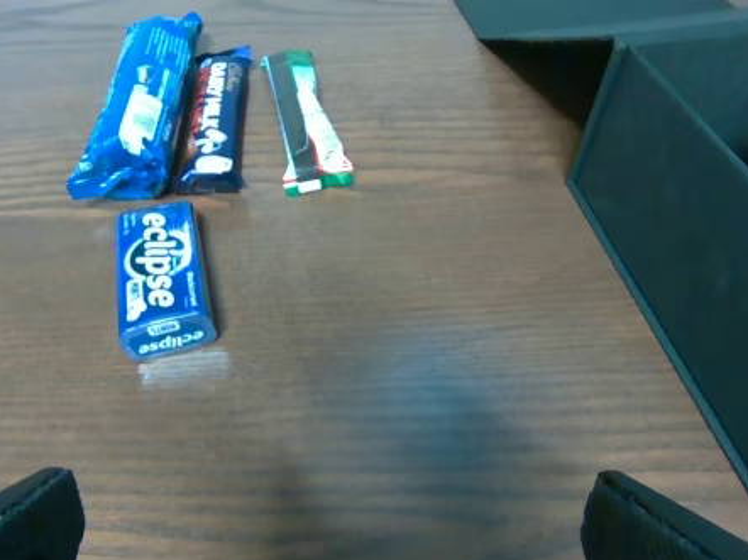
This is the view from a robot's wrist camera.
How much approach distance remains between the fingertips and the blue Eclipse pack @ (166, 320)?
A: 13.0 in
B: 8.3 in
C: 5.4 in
C: 5.4 in
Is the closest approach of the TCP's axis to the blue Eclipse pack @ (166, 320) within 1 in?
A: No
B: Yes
A: No
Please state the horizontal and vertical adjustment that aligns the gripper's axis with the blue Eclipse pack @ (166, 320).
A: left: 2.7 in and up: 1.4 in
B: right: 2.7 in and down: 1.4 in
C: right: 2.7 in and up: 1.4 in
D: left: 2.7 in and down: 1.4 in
D: left: 2.7 in and down: 1.4 in
